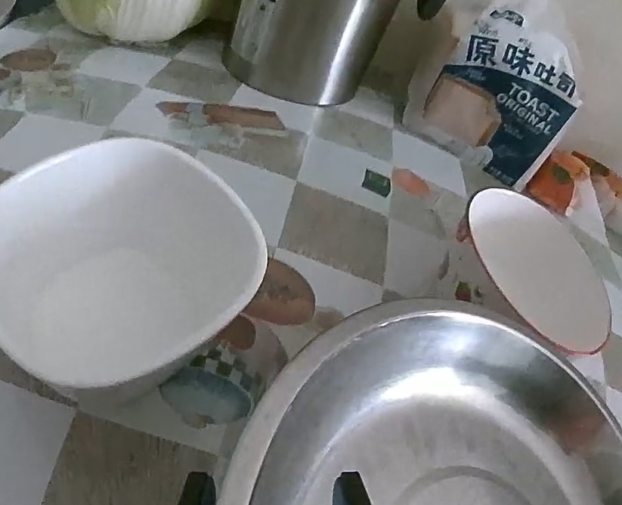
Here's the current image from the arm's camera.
Depth of the point at (59, 103) from the viewer?
29.2 centimeters
What is the direct line distance between the point at (239, 472) and the point at (467, 244)?
16.9 centimeters
Can you see whether the point at (239, 472) or the point at (157, 119) is farther from the camera?
the point at (157, 119)
Tell me the distance from the camera to the point at (580, 98).
32.2 centimeters
Let me know whether the point at (267, 460) is farther from the camera than 20 centimeters.
no
What depth would a depth sensor at the camera report for the point at (467, 244)?
23.0 centimeters
Where along the depth axis is the point at (22, 56), counting from the camera?
32.1 centimeters
